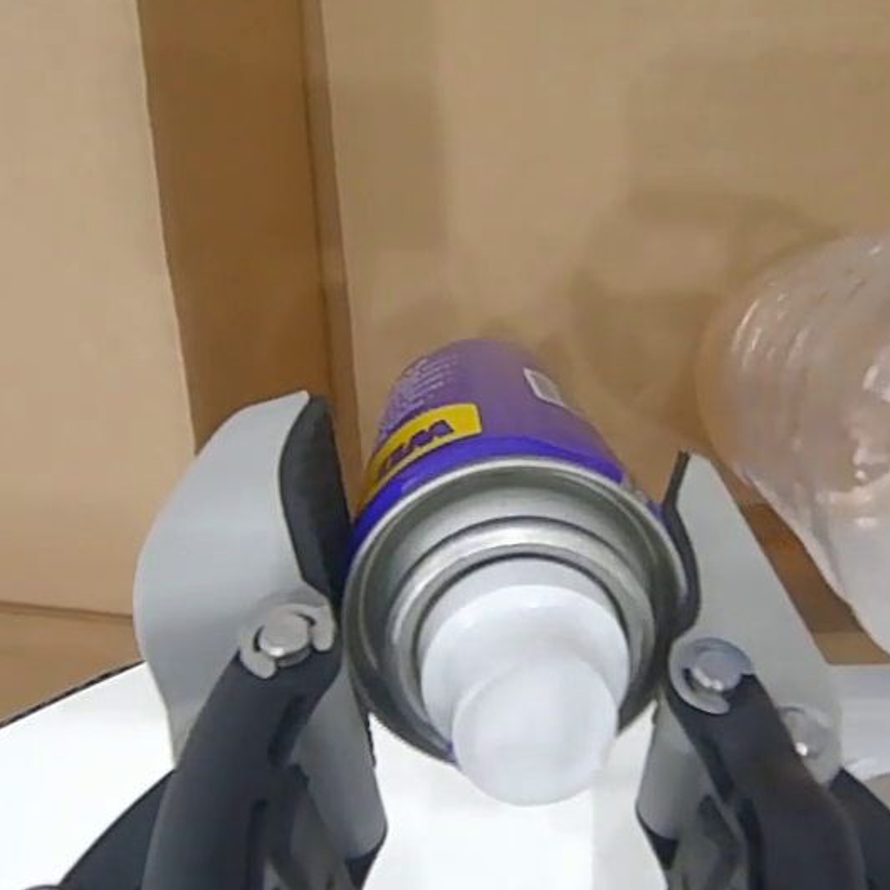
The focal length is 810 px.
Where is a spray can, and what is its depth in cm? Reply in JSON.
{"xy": [511, 600], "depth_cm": 9.5}
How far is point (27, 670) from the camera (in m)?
0.163
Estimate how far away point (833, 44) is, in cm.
19.8
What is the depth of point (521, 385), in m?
0.140
